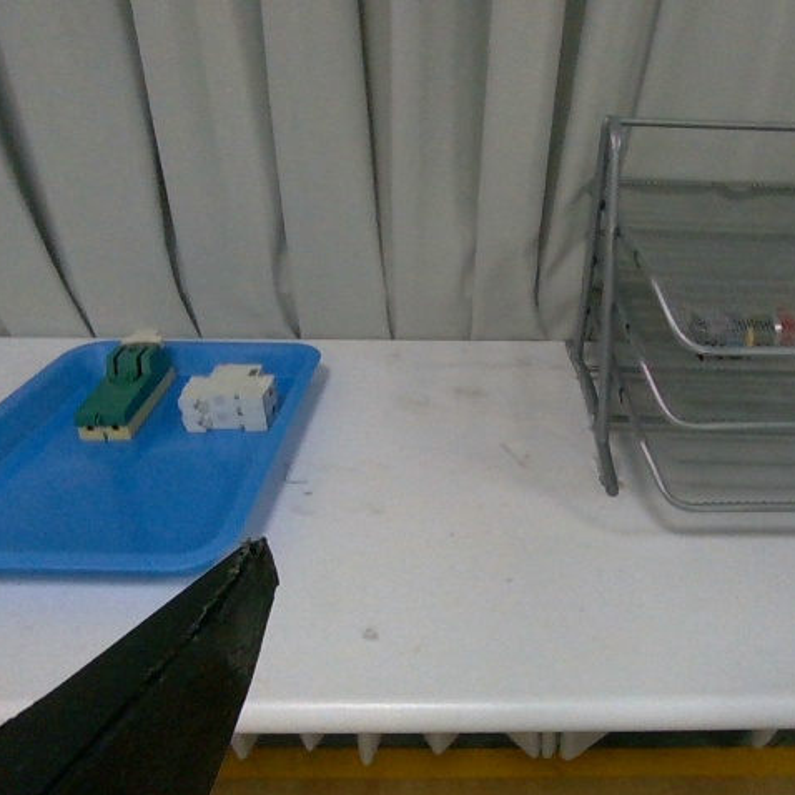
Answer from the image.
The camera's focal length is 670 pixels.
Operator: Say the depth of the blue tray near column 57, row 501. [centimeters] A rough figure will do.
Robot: 53
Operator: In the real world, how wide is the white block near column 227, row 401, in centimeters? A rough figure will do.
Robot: 8
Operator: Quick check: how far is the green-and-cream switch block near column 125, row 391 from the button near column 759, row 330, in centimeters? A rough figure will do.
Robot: 55
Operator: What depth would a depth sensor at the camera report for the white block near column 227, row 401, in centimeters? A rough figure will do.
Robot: 59
